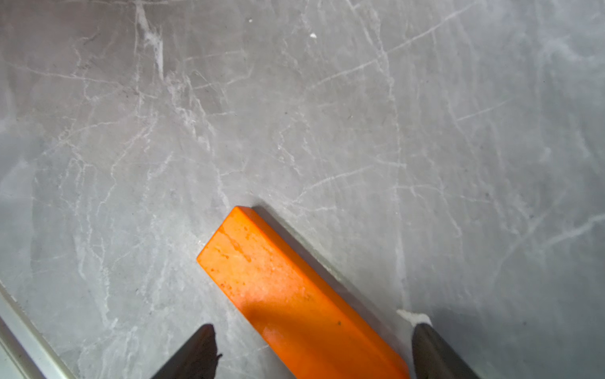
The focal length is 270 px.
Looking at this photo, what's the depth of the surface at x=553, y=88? 100 millimeters
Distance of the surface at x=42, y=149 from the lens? 171 millimeters
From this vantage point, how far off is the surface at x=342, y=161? 119 millimeters
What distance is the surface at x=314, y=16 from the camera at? 131 millimeters
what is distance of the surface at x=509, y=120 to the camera 103 millimeters
